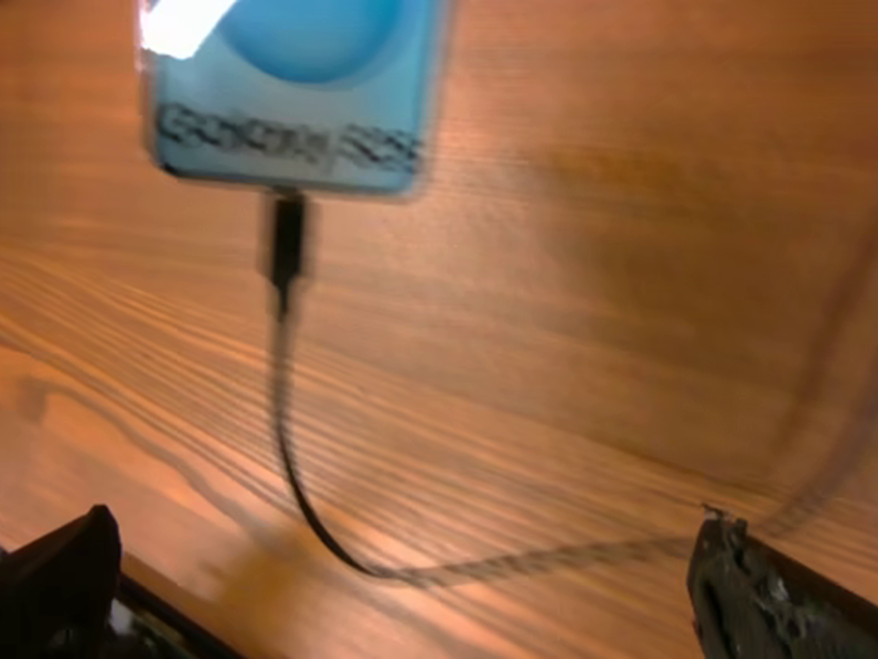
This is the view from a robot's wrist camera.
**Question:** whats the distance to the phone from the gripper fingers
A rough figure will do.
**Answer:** 4 in

